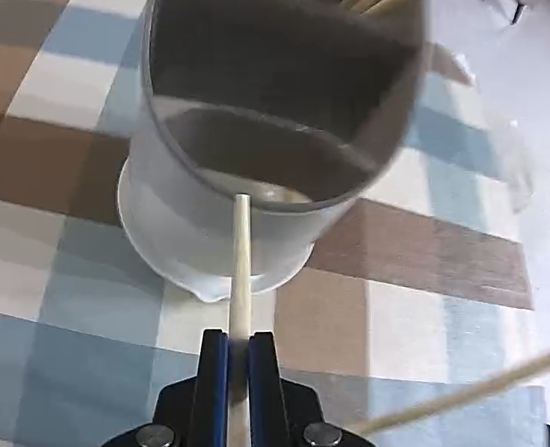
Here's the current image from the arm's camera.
**Which is more close to camera, the spot at (111,95) or the spot at (240,78)?
A. the spot at (240,78)
B. the spot at (111,95)**
A.

**camera to the spot at (417,19) distance pls
A. 37 centimeters
B. 18 centimeters**
B.

**How far does the camera sit from the spot at (424,7)?
A. 11 centimeters
B. 18 centimeters
C. 44 centimeters
D. 28 centimeters**
B.

